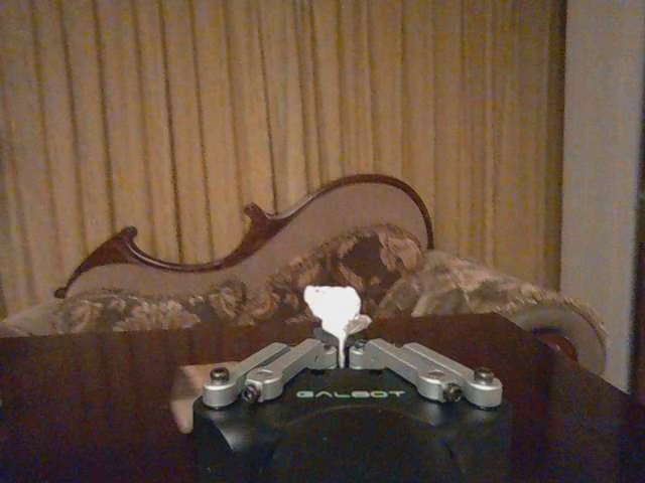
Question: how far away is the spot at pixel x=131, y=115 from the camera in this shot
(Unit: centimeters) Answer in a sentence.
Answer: In camera coordinates, the spot at pixel x=131, y=115 has a depth of 217.5 cm.

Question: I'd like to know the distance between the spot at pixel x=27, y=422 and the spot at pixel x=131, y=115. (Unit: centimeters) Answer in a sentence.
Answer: Measured in 3D, the distance from the spot at pixel x=27, y=422 to the spot at pixel x=131, y=115 is 215.2 cm.

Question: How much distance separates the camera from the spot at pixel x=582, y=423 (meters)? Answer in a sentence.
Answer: From the lens, the spot at pixel x=582, y=423 is about 0.335 m away.

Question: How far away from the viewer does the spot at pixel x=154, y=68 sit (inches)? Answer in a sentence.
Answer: The spot at pixel x=154, y=68 has a depth from the camera of 84.7 in.

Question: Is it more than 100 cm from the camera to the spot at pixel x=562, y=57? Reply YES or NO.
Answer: YES

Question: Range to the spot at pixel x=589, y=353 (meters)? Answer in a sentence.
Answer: The estimated depth of the spot at pixel x=589, y=353 from the camera is 0.971 m.

